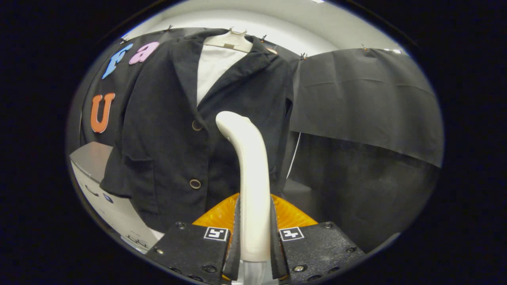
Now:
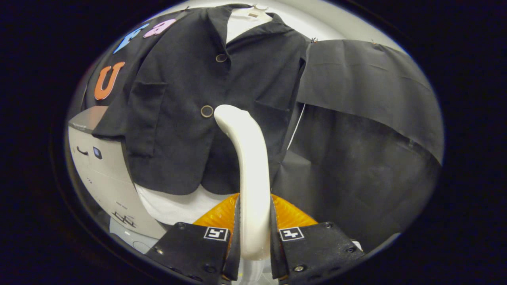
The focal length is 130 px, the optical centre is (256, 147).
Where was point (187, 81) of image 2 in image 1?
[170, 156]
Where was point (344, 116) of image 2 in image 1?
[340, 142]
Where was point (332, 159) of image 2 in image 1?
[331, 185]
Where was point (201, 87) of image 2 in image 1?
[184, 161]
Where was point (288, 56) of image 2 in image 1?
[271, 99]
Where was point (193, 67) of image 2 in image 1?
[171, 140]
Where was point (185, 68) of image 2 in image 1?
[164, 142]
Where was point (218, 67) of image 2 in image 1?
[196, 137]
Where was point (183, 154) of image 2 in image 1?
[184, 215]
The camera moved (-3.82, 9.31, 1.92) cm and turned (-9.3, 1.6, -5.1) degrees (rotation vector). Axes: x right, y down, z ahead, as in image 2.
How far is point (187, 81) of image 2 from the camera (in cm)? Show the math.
Same point in image 1: (170, 156)
Lens distortion: too large to triangulate
Estimated depth ≈ 15.7 cm
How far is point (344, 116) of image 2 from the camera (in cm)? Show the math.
Same point in image 1: (340, 142)
Lens distortion: too large to triangulate
Estimated depth ≈ 51.9 cm
